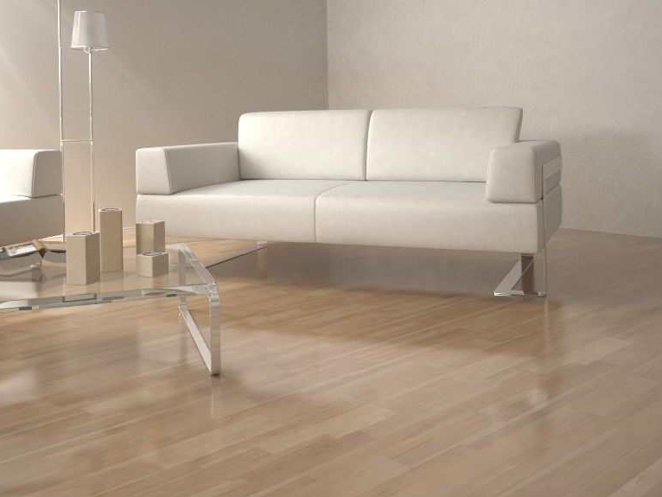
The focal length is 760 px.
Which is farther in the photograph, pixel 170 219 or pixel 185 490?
pixel 170 219

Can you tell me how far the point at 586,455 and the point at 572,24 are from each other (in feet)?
11.2

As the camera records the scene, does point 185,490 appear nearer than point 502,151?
Yes

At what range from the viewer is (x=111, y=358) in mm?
2332

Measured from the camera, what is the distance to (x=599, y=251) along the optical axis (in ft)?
12.6

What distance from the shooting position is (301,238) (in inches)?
124

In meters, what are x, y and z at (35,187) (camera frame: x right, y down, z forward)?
(-1.29, -0.27, 3.34)

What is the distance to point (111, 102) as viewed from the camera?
15.8 ft

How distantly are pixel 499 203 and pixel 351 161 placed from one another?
1022 mm

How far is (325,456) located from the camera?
1.65 m

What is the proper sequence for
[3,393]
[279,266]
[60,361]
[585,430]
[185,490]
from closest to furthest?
[185,490] < [585,430] < [3,393] < [60,361] < [279,266]

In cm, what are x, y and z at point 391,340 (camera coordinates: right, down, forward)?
(19, 28, 245)

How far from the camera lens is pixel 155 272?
7.30 feet

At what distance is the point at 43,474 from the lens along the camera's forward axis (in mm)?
1610

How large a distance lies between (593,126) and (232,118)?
8.26ft

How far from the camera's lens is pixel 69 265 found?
214cm

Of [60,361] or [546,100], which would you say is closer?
[60,361]

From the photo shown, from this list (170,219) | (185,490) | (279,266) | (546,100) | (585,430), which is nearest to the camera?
(185,490)

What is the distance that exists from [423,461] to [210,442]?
465 millimetres

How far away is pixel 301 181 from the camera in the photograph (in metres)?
3.56

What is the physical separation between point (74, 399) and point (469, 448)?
3.26 ft

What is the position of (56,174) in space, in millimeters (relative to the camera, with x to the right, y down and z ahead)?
(-1244, -338, 3443)

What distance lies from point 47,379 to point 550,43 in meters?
3.56
